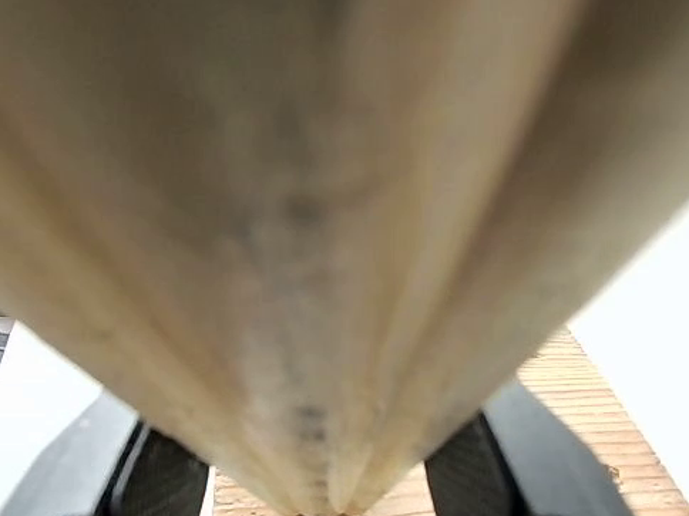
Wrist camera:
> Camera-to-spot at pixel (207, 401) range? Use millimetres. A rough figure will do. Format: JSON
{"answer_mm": 61}
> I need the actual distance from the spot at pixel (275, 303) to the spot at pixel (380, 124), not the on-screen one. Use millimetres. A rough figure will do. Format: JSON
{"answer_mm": 22}
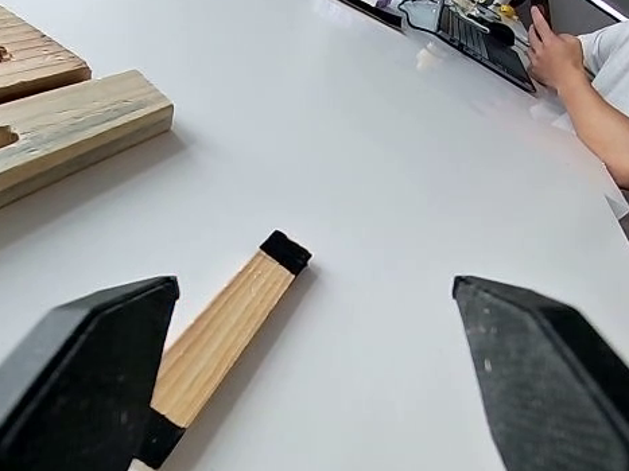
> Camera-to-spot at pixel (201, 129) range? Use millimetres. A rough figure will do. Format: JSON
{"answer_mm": 244}
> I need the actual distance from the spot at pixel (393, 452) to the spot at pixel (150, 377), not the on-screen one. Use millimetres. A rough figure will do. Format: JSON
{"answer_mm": 111}
